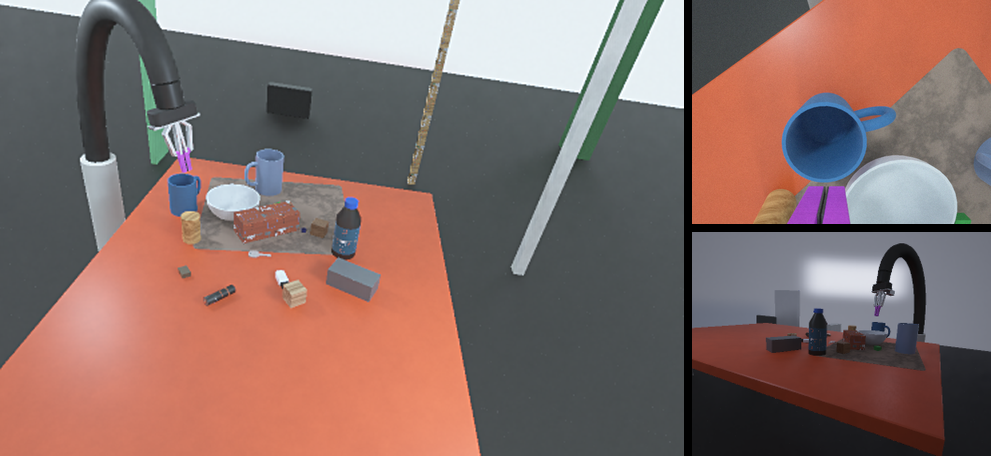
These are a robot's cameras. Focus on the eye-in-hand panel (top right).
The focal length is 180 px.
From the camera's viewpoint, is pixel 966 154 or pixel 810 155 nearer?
pixel 810 155

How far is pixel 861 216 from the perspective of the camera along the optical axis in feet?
0.775

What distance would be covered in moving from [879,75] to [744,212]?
25.2 cm

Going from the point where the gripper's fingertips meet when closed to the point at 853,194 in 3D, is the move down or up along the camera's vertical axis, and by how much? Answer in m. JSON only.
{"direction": "down", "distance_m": 0.055}

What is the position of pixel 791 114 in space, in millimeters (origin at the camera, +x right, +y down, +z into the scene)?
(-61, 3, 221)

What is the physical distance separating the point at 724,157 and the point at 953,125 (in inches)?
11.62

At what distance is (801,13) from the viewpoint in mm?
808

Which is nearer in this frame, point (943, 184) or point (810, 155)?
point (810, 155)

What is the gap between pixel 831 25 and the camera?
0.671 feet

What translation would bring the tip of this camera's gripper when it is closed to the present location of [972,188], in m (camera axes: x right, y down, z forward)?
(0.196, 0.058, 0.144)

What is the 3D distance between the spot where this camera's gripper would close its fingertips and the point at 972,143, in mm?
227

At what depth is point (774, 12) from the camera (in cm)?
80.1

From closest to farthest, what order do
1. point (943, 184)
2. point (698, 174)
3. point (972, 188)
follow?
point (943, 184), point (698, 174), point (972, 188)

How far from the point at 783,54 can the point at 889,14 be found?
5.13 inches

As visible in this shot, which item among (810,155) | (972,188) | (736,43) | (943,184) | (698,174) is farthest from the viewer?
(736,43)

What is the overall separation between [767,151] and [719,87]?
0.310ft

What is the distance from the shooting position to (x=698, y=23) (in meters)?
0.791

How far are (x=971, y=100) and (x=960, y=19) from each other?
0.324 ft

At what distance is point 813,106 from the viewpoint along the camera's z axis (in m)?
0.134

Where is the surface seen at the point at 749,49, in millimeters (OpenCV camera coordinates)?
(-419, -287, 823)

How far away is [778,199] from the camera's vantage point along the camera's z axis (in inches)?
8.59

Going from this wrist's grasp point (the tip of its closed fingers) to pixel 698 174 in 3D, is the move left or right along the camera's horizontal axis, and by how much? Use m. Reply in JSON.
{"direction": "left", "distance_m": 0.172}

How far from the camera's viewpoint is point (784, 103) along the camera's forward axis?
218 mm

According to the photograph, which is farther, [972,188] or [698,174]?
[972,188]

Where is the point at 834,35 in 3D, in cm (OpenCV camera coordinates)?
(-0.8, -8.8, 20.7)

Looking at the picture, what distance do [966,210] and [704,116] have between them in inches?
14.70

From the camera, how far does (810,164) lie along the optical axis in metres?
0.163
